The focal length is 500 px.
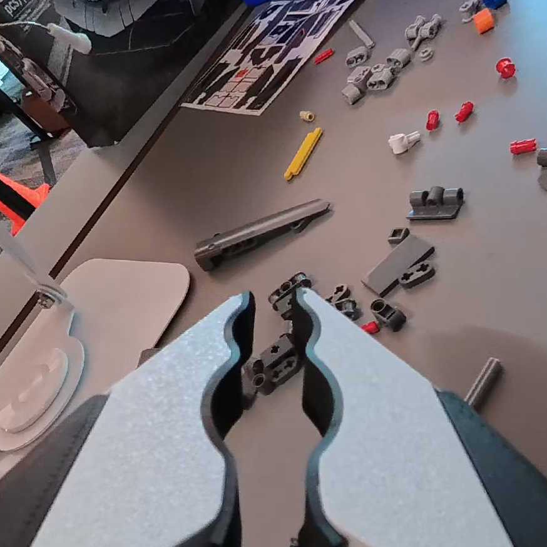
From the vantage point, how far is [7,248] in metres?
0.335

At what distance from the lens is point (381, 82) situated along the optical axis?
0.342 metres

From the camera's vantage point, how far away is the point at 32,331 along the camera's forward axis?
395mm

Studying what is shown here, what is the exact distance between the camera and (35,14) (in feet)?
1.707

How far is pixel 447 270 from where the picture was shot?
0.716 feet

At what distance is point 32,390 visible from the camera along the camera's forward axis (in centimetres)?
32.5

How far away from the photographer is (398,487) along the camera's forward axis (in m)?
0.071

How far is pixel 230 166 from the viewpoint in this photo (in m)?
0.398

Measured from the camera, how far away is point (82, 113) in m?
0.572
